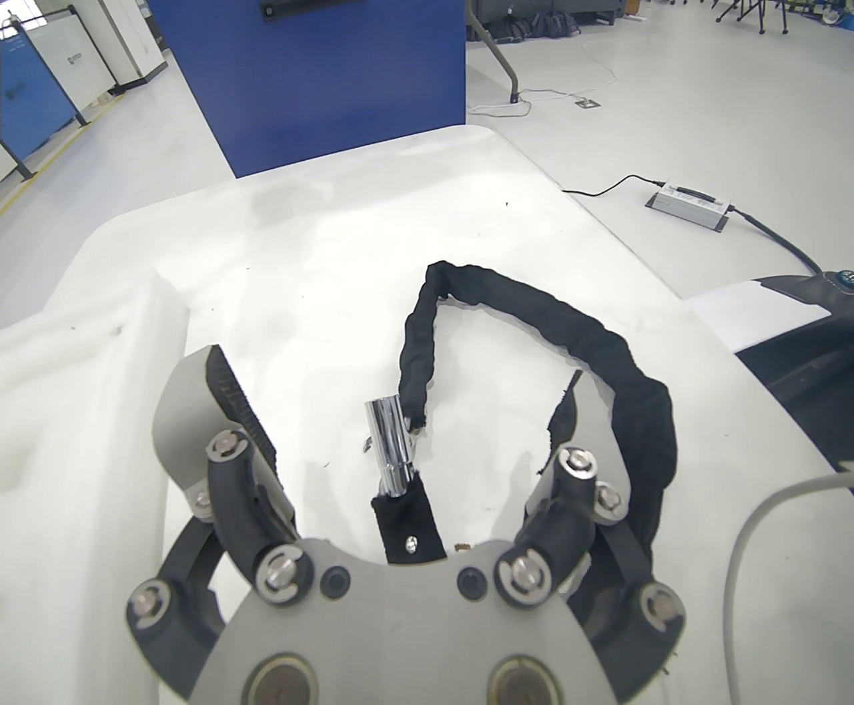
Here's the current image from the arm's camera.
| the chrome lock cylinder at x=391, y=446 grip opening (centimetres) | 1.9 |
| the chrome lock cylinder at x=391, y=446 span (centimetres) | 5.0 |
